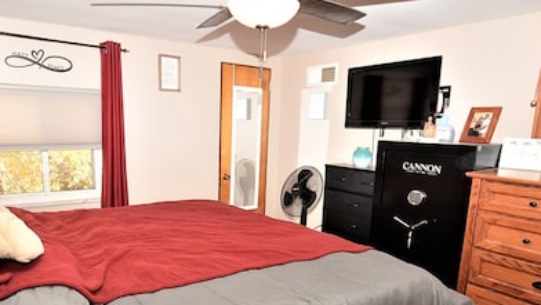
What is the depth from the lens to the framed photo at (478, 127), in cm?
302.9
